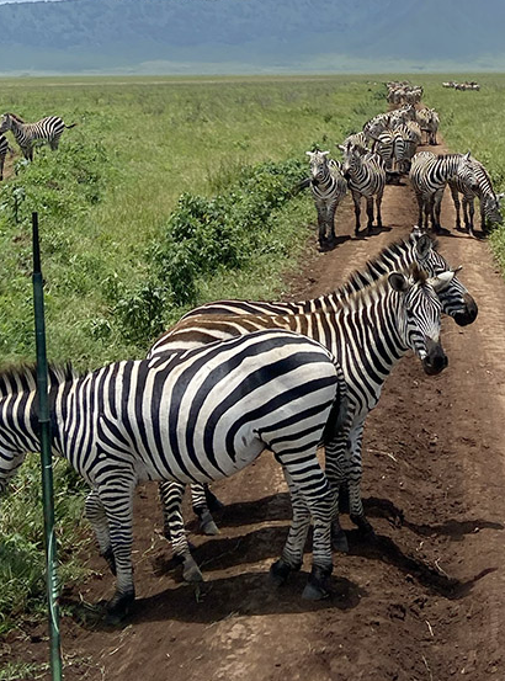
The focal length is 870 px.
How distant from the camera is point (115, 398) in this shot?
6216mm

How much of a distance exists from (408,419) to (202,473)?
12.3ft

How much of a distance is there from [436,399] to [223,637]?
4.76m

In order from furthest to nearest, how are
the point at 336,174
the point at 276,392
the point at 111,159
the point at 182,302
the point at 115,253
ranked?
the point at 111,159 → the point at 336,174 → the point at 115,253 → the point at 182,302 → the point at 276,392

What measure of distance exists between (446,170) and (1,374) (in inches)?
513

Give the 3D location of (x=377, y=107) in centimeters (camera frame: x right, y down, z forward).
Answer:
(721, -1348, 4916)

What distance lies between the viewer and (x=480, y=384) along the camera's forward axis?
10.0 m

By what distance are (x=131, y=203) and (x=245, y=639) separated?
13129mm

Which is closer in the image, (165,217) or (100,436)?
(100,436)

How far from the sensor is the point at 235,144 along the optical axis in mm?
28143

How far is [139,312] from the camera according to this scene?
10945mm

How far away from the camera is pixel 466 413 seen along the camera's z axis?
933cm

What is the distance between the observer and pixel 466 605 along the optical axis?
6.17 m

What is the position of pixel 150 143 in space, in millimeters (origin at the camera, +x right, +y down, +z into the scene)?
(-3377, -6599, 29102)

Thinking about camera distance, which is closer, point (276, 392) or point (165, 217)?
point (276, 392)

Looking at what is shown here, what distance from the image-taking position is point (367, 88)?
73617 mm

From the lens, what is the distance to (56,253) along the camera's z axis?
47.3 ft

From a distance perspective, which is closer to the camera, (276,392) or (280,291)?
(276,392)

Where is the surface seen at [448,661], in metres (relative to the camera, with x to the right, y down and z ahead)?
(1.28, 2.08, 5.67)

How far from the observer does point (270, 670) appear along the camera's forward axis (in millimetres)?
5436

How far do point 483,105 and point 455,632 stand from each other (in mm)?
46028

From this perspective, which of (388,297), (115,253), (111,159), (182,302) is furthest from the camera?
(111,159)

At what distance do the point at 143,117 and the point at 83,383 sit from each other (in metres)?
35.8
